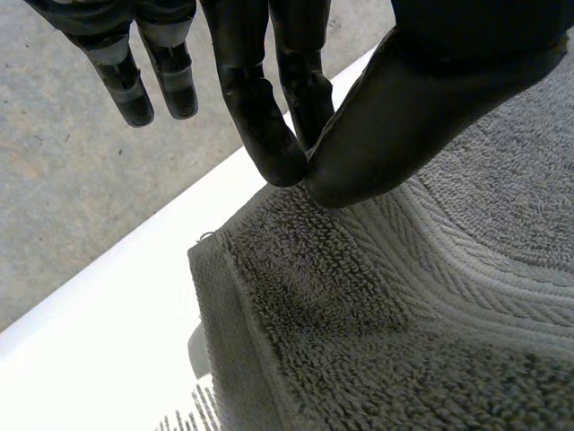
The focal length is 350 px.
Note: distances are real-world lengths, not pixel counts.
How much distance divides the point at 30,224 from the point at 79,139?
0.131m

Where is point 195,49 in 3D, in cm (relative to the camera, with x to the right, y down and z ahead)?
(-13.9, -25.2, 52.3)

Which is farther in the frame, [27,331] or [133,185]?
[133,185]

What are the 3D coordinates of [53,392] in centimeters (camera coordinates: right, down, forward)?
(-16.5, 12.3, 24.6)

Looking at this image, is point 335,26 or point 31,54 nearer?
point 31,54

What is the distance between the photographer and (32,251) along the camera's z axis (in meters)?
0.478

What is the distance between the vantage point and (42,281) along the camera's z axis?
1.608ft

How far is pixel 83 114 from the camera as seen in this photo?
0.475 meters

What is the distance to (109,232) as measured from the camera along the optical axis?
517mm

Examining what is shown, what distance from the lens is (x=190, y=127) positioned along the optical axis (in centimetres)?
54.1

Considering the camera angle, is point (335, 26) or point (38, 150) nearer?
point (38, 150)

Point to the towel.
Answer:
(360, 314)

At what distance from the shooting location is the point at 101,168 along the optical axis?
497 mm

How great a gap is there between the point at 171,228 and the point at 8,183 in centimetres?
23.0

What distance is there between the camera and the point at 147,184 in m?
0.529

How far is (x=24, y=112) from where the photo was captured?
44.5cm

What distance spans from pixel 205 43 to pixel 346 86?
0.731 ft

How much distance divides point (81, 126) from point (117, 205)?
0.386 ft
